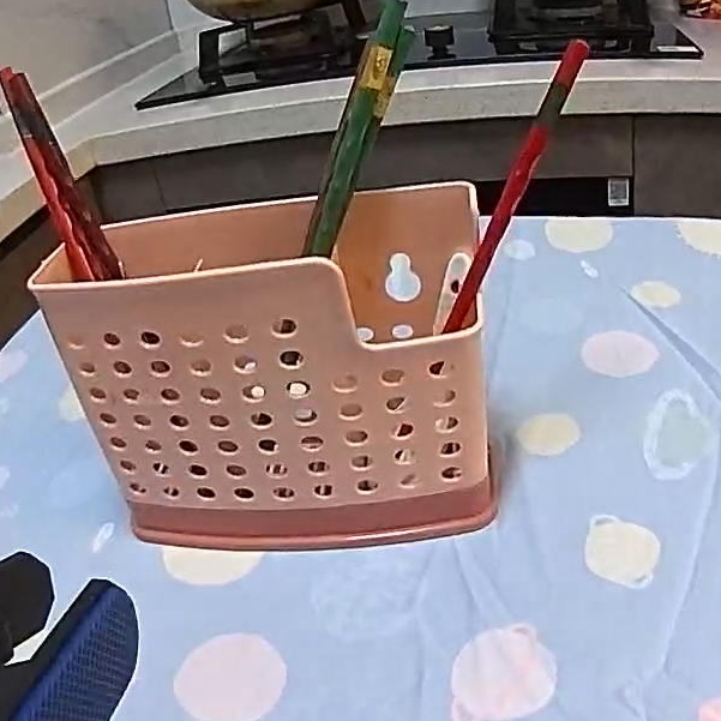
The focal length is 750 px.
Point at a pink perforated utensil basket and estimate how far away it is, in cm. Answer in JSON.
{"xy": [242, 410], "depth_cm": 29.6}
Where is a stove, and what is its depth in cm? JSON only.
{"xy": [529, 25], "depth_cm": 96.1}
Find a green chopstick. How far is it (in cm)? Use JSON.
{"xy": [370, 96], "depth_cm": 27.5}
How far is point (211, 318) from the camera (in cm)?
26.9
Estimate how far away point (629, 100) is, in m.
0.758
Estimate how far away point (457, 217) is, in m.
0.311
